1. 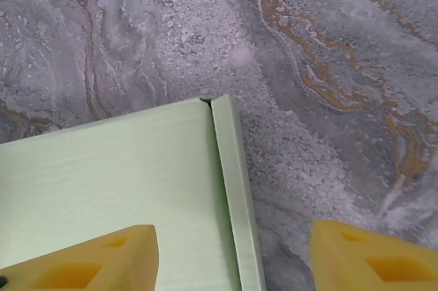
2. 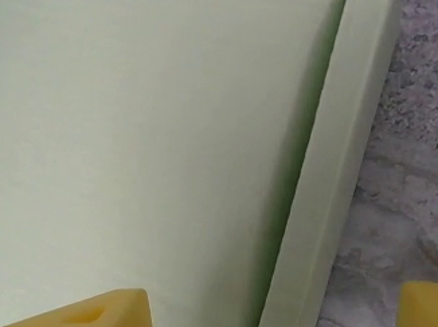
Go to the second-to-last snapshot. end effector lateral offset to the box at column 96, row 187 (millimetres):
left: 58
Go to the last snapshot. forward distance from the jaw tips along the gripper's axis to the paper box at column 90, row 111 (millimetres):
37
